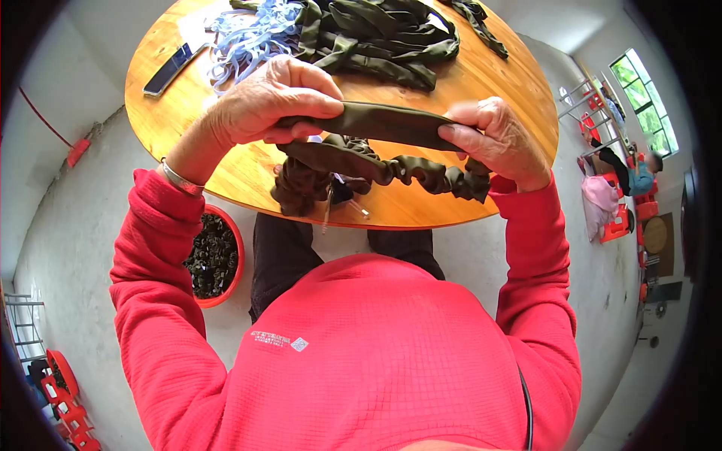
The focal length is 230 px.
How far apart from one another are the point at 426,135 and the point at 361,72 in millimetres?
252

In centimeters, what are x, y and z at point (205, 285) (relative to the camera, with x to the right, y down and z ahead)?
(-55.6, 24.4, 77.6)

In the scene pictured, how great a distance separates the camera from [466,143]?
169mm

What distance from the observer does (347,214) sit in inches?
12.04

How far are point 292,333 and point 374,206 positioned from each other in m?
0.19

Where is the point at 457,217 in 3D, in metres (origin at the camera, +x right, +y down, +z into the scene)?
(0.168, -0.010, 0.321)

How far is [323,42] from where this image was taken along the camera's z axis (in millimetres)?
338

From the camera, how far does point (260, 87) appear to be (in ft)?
0.46

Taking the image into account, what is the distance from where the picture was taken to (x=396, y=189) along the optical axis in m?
0.31

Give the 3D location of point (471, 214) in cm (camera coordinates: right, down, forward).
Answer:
(19.9, -1.5, 32.7)

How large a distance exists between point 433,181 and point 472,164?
57mm

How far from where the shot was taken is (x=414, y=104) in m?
0.35

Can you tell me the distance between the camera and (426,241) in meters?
0.60

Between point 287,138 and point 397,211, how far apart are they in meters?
0.18

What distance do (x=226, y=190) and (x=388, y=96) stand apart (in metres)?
0.30

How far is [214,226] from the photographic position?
2.746ft

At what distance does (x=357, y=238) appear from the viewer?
1007mm
